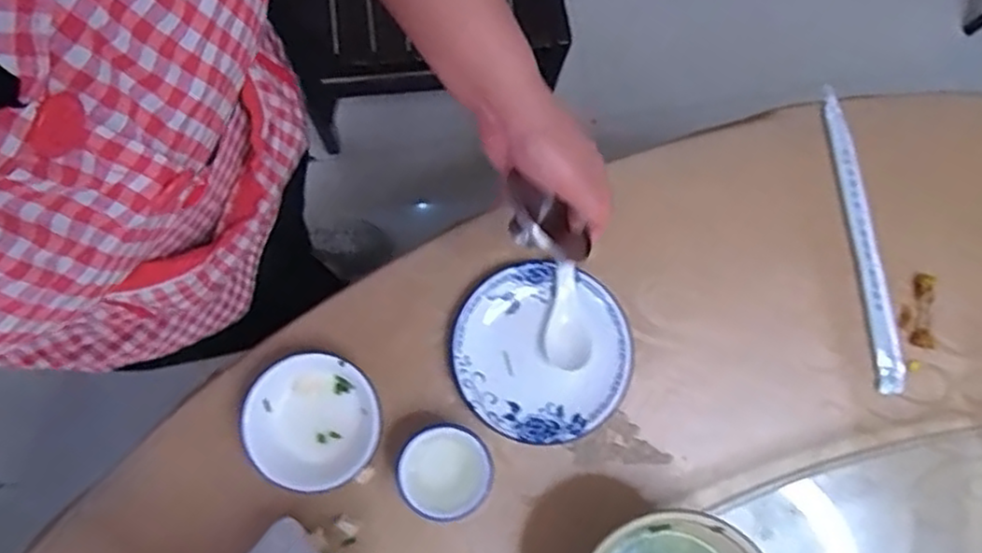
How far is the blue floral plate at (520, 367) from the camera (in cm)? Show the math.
Edge pixels: (540, 258), (540, 445)
True size: about 17.0 cm
Apparent size = 445 - 258 = 187 px
Focal length: about 700 px
Distance = focal length * true size / apparent size = 700 * 17.0 / 187 = 63.6 cm
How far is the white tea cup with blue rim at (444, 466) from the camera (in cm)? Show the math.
Edge pixels: (444, 423), (444, 522)
True size: about 8.5 cm
Apparent size = 522 - 423 = 99 px
Distance = focal length * true size / apparent size = 700 * 8.5 / 99 = 60.1 cm
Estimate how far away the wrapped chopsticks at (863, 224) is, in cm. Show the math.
Edge pixels: (833, 90), (895, 394)
True size: about 29.8 cm
Apparent size = sqrt((895 - 833)^2 + (394 - 90)^2) = 310 px
Distance = focal length * true size / apparent size = 700 * 29.8 / 310 = 67.3 cm
